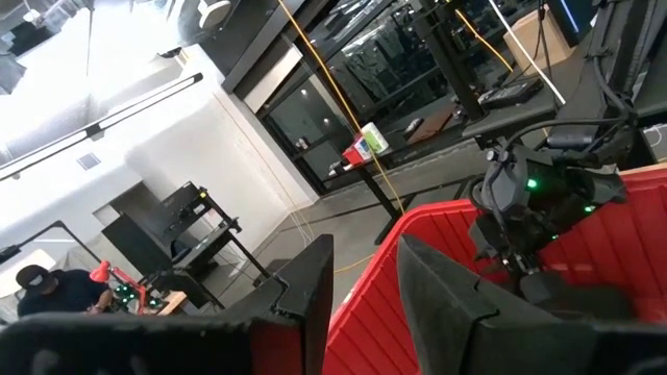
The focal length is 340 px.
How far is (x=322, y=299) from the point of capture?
0.075 m

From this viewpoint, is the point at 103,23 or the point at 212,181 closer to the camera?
the point at 103,23

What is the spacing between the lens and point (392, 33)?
12.195ft

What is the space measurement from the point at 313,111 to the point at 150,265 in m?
2.851

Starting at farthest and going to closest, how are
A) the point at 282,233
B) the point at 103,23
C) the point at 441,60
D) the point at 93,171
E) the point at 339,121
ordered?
the point at 282,233 → the point at 339,121 → the point at 93,171 → the point at 103,23 → the point at 441,60

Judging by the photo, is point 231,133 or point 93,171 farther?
point 231,133

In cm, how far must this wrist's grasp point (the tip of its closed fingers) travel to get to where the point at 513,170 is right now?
32.7

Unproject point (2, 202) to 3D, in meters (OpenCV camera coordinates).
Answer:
(-3.145, 0.111, 3.146)

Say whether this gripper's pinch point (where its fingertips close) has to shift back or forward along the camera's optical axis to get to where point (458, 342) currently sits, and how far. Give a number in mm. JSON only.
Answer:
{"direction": "back", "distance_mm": 45}

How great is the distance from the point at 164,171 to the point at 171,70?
127.3 centimetres

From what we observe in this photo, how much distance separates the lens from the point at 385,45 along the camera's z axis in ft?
12.560

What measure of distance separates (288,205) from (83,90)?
2.994m

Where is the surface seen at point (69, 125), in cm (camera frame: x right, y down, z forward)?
(-280.5, -68.7, 350.0)

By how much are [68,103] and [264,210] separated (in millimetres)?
2635

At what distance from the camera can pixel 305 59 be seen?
4.344 m

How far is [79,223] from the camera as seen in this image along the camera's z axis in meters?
3.501

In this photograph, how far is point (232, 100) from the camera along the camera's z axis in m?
4.954

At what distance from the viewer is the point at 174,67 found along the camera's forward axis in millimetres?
4245

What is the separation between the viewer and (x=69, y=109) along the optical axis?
133.50 inches

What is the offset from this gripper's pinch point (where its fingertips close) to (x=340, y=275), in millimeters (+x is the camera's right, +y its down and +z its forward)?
(25, 774, 3052)

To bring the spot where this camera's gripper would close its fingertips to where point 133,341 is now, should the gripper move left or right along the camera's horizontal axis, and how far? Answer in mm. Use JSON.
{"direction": "left", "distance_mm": 31}

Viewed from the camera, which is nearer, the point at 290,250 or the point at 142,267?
the point at 142,267

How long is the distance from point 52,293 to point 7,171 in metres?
1.381

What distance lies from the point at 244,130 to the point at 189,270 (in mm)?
2466

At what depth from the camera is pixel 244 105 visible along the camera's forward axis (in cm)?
510.0

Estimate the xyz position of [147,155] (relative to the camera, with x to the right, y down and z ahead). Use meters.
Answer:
(-2.306, -0.429, 4.087)

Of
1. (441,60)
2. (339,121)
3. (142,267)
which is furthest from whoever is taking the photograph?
(339,121)
